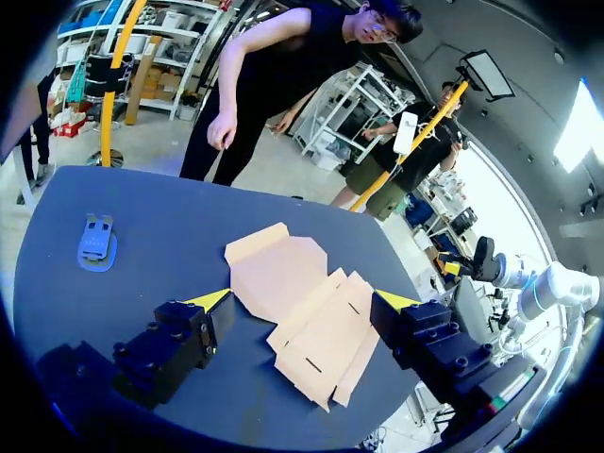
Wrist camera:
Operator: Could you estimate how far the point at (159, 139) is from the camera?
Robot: 57.5 inches
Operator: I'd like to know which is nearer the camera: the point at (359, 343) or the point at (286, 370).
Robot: the point at (286, 370)
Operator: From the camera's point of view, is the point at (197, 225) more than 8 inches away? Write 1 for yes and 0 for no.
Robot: 1
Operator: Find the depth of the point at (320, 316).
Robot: 14.9 inches
